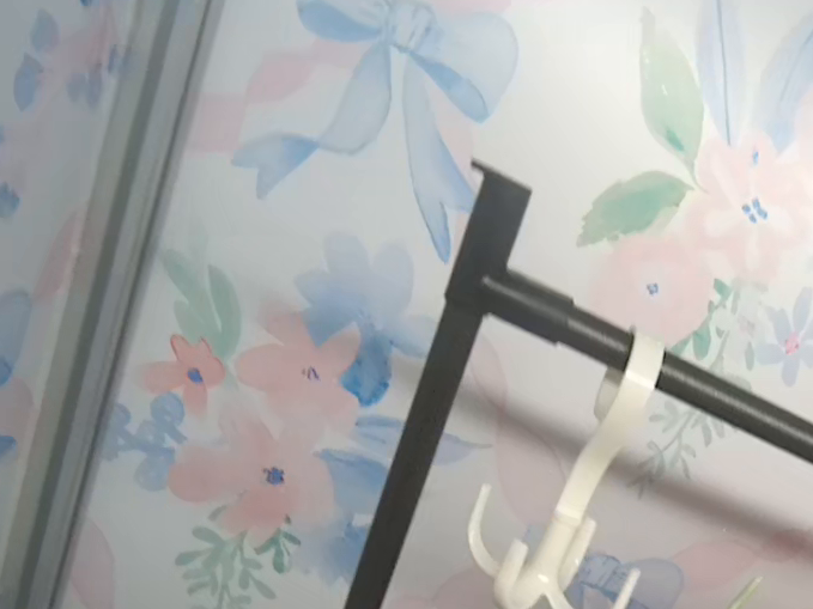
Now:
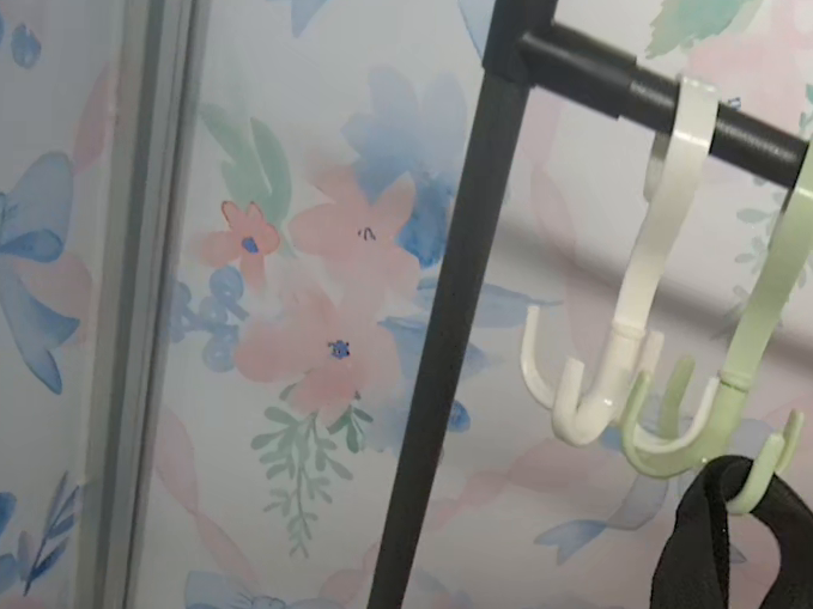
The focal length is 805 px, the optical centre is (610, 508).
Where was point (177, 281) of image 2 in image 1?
[118, 404]
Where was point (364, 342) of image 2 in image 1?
[299, 471]
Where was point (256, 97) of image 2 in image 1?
[216, 246]
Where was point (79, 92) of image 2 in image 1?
[47, 237]
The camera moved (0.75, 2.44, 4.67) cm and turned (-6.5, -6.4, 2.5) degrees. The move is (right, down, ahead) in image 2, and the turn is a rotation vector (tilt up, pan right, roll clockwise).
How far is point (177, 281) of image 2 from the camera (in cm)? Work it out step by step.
Match in image 1: (118, 404)
Lens distortion: small, but non-square pixels can throw off triangulation
Estimated depth ≈ 57.2 cm
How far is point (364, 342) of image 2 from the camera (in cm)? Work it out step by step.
Match in image 1: (299, 471)
Lens distortion: small, but non-square pixels can throw off triangulation
Estimated depth ≈ 59.5 cm
